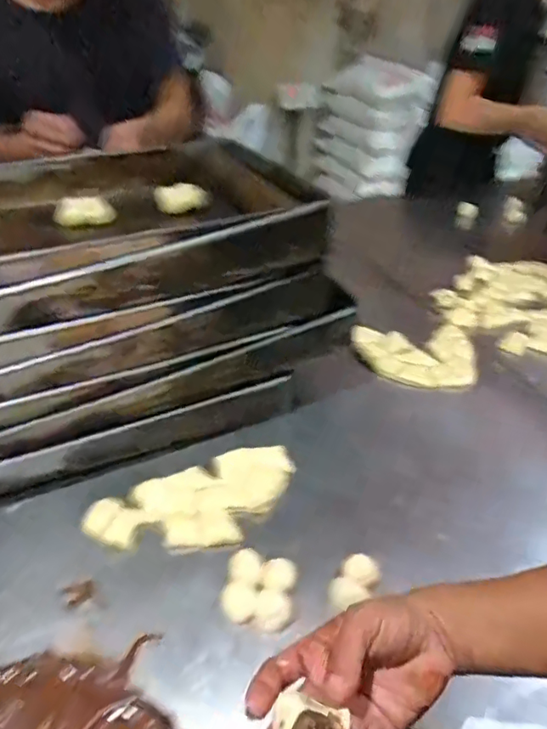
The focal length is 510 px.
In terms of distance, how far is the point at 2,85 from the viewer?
1.070m

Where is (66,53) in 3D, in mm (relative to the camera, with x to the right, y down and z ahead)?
(-406, -609, 1002)

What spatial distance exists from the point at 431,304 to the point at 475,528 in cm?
51.0

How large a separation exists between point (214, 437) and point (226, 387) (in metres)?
0.074

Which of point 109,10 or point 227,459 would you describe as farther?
point 109,10

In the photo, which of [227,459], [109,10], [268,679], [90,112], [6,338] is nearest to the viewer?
[268,679]

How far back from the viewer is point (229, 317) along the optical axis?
1.928ft

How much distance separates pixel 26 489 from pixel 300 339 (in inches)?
14.46

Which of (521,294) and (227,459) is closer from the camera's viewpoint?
(227,459)

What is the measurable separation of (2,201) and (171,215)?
237 millimetres

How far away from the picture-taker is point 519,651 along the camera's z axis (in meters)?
0.343

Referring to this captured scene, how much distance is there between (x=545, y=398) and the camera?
2.434ft

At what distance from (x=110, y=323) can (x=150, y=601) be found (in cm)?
27.8

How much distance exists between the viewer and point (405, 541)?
21.62 inches

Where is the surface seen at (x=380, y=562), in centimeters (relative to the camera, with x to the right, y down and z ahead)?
(10.8, 20.1, 52.0)

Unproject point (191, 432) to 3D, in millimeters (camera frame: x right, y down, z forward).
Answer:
(-105, 88, 657)

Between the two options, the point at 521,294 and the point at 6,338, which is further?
the point at 521,294

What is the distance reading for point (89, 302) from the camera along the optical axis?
49.8cm

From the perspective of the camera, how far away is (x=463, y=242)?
135.1cm

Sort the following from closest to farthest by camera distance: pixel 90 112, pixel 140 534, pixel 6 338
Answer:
pixel 6 338
pixel 140 534
pixel 90 112

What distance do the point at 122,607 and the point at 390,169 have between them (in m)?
2.515

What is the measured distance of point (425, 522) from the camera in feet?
1.884

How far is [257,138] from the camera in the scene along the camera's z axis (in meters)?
2.278
